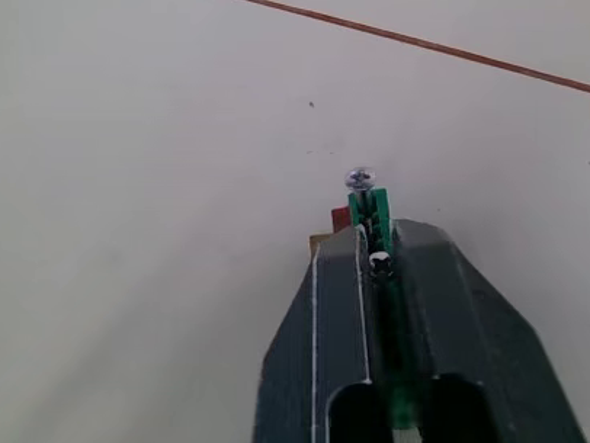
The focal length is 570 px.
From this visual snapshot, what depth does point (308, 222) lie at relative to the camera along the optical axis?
0.13 m

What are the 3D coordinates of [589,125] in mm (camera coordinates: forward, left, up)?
(138, -74, 24)

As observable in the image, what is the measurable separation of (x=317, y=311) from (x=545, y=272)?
61 mm

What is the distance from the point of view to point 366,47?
16.4 cm

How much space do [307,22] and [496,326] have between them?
13.1 cm

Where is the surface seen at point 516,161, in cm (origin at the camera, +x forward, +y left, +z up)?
(13.2, -5.3, 1.4)

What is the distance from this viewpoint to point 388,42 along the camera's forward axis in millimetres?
165

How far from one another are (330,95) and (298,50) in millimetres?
22

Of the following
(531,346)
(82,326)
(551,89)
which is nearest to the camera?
(531,346)

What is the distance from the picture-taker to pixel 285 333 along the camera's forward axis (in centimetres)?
7.2

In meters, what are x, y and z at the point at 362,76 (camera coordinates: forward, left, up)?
(0.157, -0.019, 0.040)

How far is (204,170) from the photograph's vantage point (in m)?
0.14

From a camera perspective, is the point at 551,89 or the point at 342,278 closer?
the point at 342,278

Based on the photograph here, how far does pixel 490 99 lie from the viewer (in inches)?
5.78

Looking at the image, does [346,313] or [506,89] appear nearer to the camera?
[346,313]

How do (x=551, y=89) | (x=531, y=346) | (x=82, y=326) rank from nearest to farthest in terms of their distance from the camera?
1. (x=531, y=346)
2. (x=82, y=326)
3. (x=551, y=89)

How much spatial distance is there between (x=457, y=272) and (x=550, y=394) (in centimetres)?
1.9

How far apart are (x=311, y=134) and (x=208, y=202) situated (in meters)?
0.03

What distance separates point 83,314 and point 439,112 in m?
0.10

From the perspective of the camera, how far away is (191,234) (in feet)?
0.43

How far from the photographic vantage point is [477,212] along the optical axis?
123 millimetres

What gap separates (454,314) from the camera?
0.07 m

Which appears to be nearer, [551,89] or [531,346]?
[531,346]
